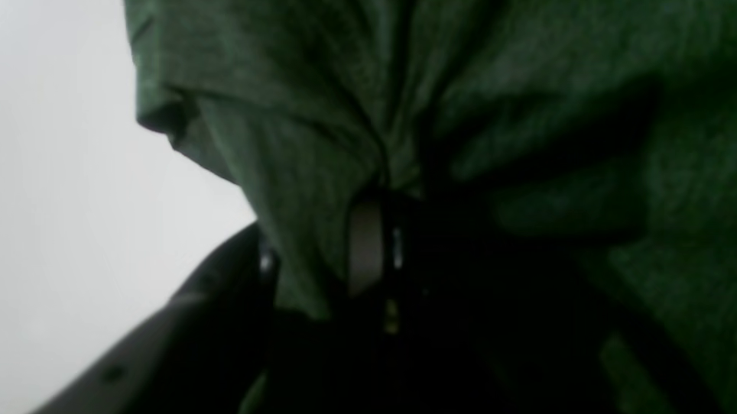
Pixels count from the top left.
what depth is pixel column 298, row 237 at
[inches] 3.4
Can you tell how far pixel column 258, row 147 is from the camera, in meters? 0.085
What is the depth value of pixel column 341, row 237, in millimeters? 89
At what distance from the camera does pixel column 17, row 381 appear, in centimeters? 14.2
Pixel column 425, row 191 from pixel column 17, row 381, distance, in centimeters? 16.8
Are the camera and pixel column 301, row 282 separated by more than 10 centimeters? No
